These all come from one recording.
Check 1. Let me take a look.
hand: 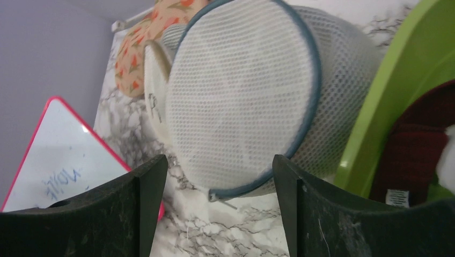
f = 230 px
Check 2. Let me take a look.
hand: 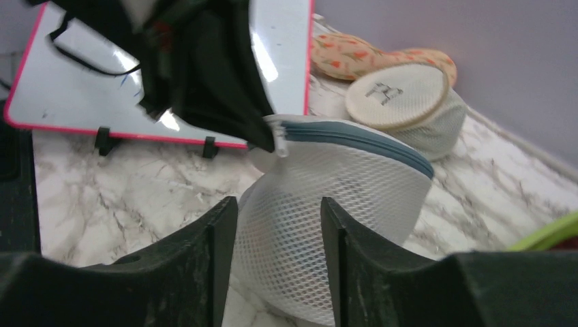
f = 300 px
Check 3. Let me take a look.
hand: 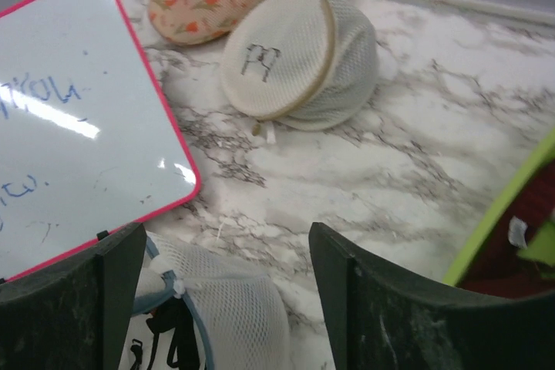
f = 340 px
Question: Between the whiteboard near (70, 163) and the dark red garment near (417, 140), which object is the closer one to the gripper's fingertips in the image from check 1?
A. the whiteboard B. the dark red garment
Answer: B

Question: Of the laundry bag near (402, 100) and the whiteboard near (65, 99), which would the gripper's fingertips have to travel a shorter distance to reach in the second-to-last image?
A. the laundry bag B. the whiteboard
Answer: A

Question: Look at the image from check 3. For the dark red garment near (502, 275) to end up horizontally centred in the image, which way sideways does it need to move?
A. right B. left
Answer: B

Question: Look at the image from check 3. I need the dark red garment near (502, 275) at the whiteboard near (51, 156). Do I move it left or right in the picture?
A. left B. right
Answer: A

